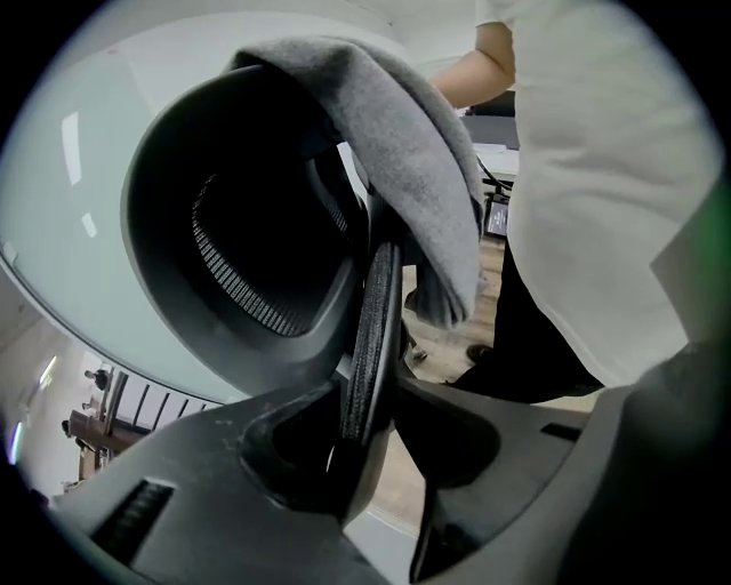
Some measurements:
What's farther from the viewpoint: the spot at (488, 346) or the spot at (497, 269)?
Answer:
The spot at (497, 269).
The spot at (475, 359) and the spot at (466, 326): which of them is farther from the lens?
Answer:
The spot at (466, 326).
Compute the depth of the spot at (466, 330) in camera coordinates.
Answer:
Approximately 109.8 centimetres.
Compute the depth of the spot at (487, 344) in camera coordinates.
Answer:
Approximately 99.4 centimetres.
How far are the spot at (488, 346) and the spot at (466, 330) from each other?
Answer:
Approximately 18.5 centimetres.
